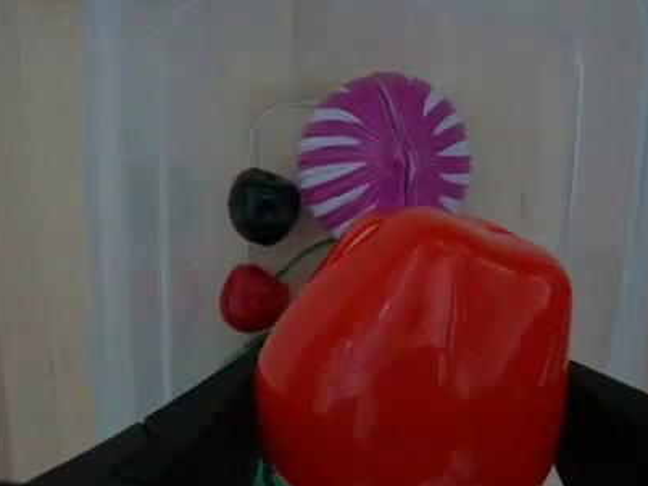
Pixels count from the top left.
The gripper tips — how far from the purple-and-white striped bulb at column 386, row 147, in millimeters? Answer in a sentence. From the end effector fingertips to the purple-and-white striped bulb at column 386, row 147 it is 68 mm.
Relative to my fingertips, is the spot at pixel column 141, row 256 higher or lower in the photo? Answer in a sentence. In the photo, the spot at pixel column 141, row 256 appears higher than the fingertips.
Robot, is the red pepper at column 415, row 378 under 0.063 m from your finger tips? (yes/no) Yes.
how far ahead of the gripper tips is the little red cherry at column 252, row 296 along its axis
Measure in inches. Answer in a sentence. Along where the gripper points, the separation between its tips and the little red cherry at column 252, row 296 is 2.6 in.
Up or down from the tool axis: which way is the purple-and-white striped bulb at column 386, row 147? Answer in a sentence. For pointing at the purple-and-white striped bulb at column 386, row 147, the required vertical shift in the end effector's frame is up.
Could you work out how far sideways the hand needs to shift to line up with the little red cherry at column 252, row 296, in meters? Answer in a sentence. To line the gripper up with the little red cherry at column 252, row 296, it needs to move 0.045 m to the left.
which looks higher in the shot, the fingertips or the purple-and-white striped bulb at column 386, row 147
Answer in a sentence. The purple-and-white striped bulb at column 386, row 147 is higher in the shot.
